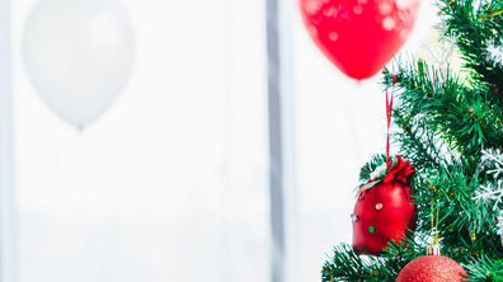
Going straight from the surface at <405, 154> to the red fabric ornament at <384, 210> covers 53 millimetres.
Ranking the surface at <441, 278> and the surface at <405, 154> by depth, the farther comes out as the surface at <405, 154>.
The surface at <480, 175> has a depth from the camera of 767 millimetres.
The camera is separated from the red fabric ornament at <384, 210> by 817 millimetres.
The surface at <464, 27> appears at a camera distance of 768 millimetres.
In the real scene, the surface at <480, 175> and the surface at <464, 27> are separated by 113 millimetres, point to point.
